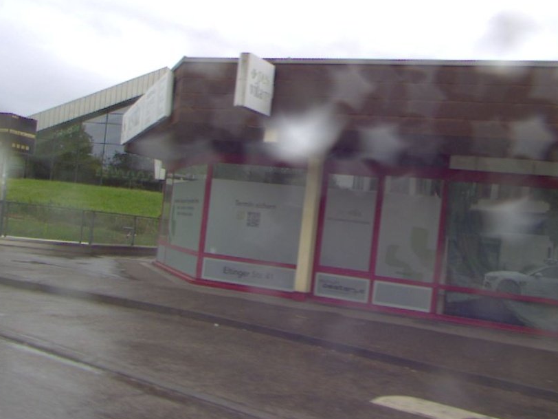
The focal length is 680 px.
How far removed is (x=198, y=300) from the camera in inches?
446

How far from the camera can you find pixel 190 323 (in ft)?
31.9

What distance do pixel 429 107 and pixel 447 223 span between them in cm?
289

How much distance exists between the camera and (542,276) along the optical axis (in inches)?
453

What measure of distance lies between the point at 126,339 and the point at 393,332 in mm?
3929

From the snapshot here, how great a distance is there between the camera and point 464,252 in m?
12.2

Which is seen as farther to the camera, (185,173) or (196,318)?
(185,173)

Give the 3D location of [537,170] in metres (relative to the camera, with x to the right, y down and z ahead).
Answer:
(4.52, -0.65, 11.60)

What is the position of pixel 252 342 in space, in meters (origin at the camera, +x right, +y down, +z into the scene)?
(-0.33, 1.65, 8.71)

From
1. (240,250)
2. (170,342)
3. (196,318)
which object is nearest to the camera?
(170,342)

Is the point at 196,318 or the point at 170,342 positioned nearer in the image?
the point at 170,342

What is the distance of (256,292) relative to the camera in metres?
13.7

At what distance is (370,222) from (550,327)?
3.71m

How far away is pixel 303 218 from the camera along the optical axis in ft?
43.2

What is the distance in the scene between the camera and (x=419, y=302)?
485 inches

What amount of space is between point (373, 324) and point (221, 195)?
4894 mm

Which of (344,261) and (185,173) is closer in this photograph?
(344,261)

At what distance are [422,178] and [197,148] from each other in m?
5.62

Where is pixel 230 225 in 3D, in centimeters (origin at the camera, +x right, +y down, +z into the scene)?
(-98, 32, 1415)

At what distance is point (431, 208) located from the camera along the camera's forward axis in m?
12.4

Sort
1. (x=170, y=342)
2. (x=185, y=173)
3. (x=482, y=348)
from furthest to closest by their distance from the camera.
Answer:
(x=185, y=173) → (x=482, y=348) → (x=170, y=342)

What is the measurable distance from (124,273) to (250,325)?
695 cm

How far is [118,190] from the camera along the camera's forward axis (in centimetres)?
6755
